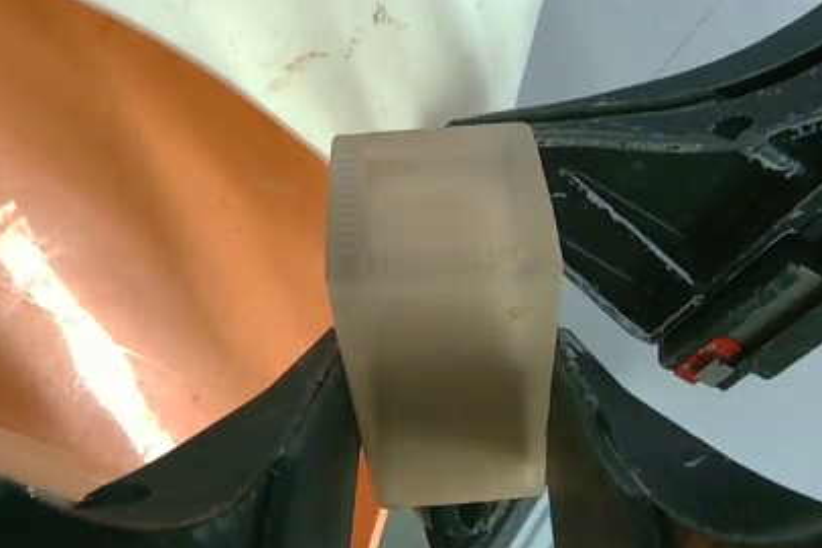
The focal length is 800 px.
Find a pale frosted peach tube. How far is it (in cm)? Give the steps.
Pixel: (437, 303)
Endpoints: (335, 326), (560, 307)
Size in pixels = √((560 - 335)² + (326 - 307)²) = 226 px
Real size ≈ 3.1 cm
Distance from the camera = focal length · real size / size in pixels = 800 · 3.1 / 226 = 11.0 cm
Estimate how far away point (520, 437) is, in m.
0.13
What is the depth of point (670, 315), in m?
0.21
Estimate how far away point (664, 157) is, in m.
0.20
